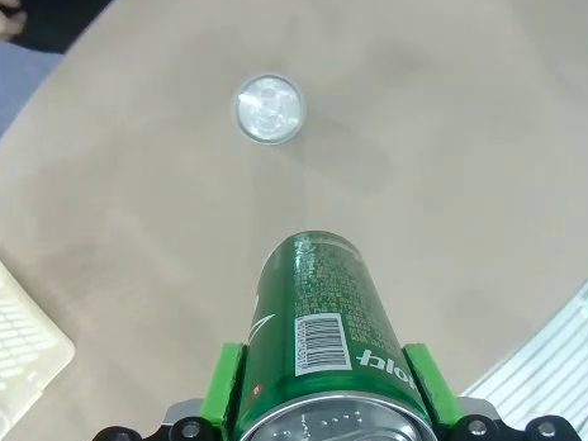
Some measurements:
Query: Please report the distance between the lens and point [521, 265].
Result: The camera is separated from point [521, 265] by 47.5 cm.
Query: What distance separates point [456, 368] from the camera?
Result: Point [456, 368] sits 49.5 cm from the camera.
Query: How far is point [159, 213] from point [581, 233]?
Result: Measured point to point, point [159, 213] and point [581, 233] are 48.0 cm apart.
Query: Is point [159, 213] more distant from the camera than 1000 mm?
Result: no
